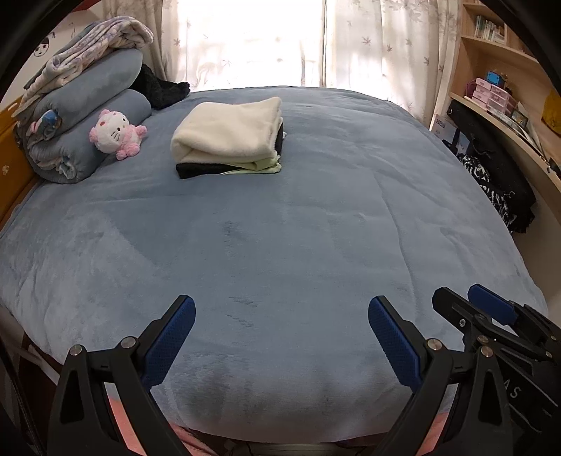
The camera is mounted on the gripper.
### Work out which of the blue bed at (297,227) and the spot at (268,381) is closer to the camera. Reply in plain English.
the spot at (268,381)

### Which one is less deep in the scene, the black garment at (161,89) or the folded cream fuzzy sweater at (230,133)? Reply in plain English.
Looks like the folded cream fuzzy sweater.

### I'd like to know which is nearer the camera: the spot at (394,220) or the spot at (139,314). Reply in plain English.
The spot at (139,314) is the nearer one.

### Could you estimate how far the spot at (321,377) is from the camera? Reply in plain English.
About 22.2 centimeters from the camera.

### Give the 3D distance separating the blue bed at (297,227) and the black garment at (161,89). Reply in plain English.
It's about 121.6 centimeters.

